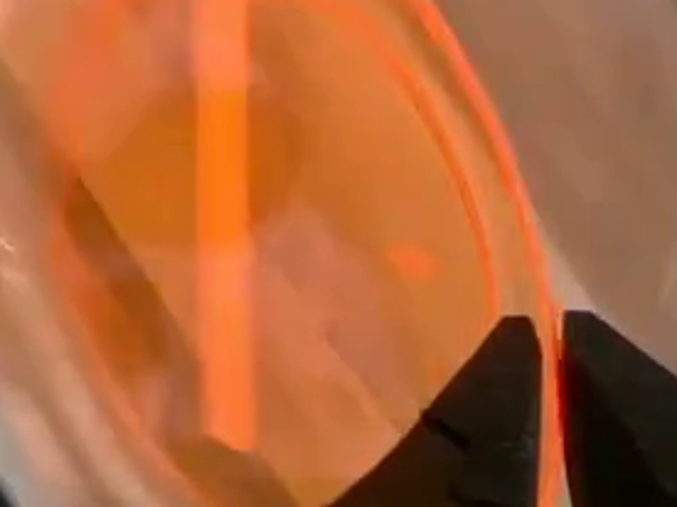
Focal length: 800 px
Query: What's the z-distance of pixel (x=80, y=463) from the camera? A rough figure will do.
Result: That's 23 centimetres.
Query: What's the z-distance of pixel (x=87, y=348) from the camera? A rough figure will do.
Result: That's 21 centimetres.
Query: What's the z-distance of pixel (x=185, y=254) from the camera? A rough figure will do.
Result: That's 18 centimetres.
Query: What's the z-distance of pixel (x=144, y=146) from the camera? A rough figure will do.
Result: That's 18 centimetres.
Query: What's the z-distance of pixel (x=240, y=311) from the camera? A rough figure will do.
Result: That's 18 centimetres.
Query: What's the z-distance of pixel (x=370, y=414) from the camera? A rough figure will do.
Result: That's 17 centimetres.
